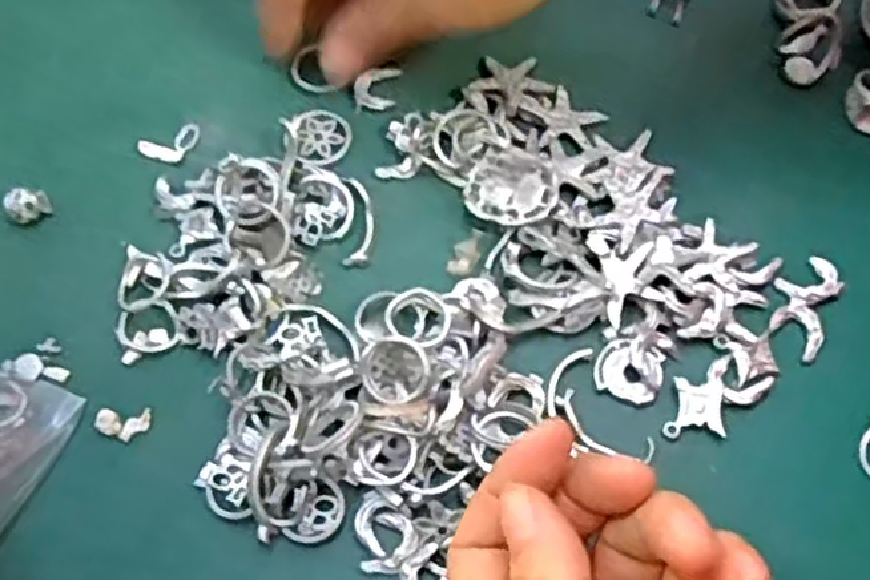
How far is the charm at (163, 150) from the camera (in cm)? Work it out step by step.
Edges: (138, 153), (200, 132)
Real size ≈ 2.2 cm
Apparent size = sqrt((200 - 138)^2 + (153 - 132)^2) = 65 px
Focal length ≈ 930 px
Distance = focal length * real size / apparent size = 930 * 2.2 / 65 = 31.5 cm
